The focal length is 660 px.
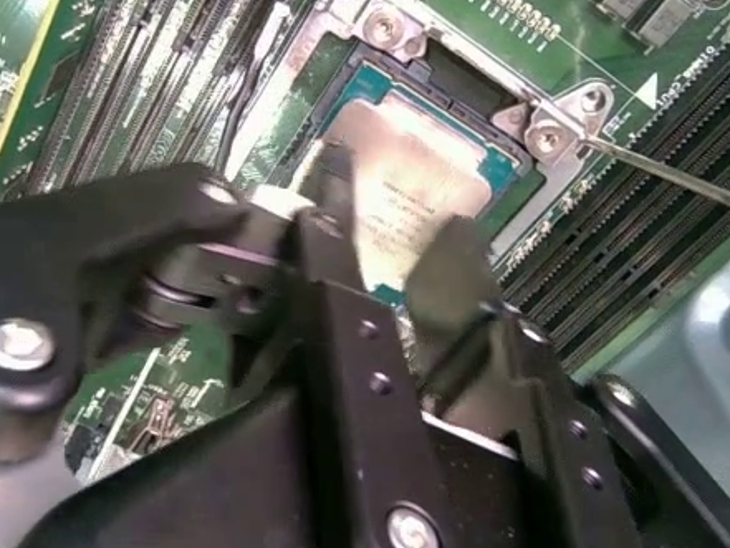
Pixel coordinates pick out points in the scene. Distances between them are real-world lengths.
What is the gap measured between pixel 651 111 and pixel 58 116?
140 mm

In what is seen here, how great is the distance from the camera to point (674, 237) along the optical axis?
0.17 meters

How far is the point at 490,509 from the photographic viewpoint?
8.1 cm

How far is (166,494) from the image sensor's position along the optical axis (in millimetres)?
60

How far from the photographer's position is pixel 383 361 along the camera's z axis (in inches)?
3.30

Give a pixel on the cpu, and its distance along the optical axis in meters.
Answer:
[417, 179], 0.158 meters

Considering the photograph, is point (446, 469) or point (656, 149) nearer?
point (446, 469)

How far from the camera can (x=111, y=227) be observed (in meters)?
0.09

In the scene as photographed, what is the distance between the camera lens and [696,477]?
4.11 inches

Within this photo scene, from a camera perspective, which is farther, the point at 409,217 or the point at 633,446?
the point at 409,217

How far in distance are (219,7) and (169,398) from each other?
12.4 cm

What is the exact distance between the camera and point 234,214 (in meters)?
0.11

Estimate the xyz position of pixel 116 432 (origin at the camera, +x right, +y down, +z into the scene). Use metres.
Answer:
(-0.084, 0.053, 0.218)

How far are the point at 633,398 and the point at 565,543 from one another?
0.169 ft

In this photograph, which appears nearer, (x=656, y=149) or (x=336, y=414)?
(x=336, y=414)

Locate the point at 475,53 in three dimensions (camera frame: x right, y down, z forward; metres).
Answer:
(0.025, -0.049, 0.147)

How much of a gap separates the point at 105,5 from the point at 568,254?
128 millimetres

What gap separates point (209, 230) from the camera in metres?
0.10
